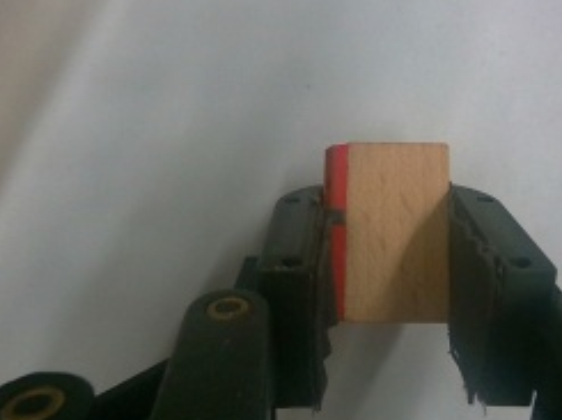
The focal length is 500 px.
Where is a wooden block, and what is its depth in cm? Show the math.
Position in the image: (386, 175)
Endpoints: (387, 145), (387, 322)
Size in the image = 322 - 145 = 177 px
Actual size ≈ 3.1 cm
Depth = focal length · actual size / size in the image = 500 · 3.1 / 177 = 8.8 cm
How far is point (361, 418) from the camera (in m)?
0.123
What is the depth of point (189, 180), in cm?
13.3
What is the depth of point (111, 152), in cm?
13.4
